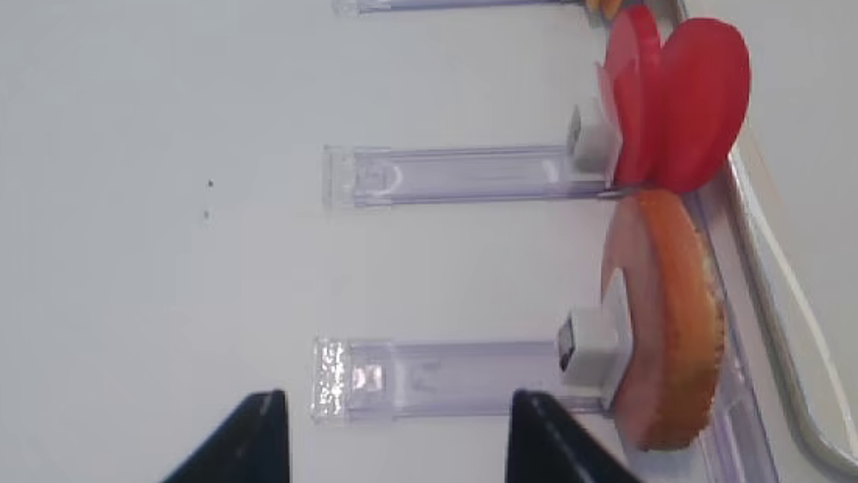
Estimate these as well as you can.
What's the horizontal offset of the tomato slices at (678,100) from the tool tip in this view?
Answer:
My estimate is 12.9 cm right.
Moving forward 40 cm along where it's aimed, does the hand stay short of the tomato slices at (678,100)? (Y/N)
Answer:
N.
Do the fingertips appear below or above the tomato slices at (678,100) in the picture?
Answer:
In the picture, the fingertips are below the tomato slices at (678,100).
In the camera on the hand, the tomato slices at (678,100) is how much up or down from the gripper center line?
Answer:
You need 0.5 cm up.
